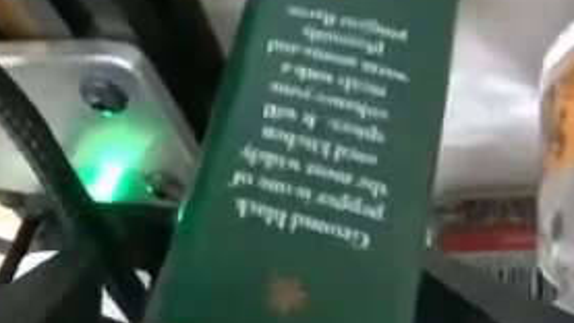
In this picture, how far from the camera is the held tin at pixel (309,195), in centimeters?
Approx. 8.6 cm
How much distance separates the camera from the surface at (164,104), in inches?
Approx. 5.1 in
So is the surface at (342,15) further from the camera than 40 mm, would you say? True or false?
True
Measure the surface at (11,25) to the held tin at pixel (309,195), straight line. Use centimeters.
Approx. 9.3 cm
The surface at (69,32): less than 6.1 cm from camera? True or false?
False
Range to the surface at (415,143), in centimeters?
Approx. 9.1 cm
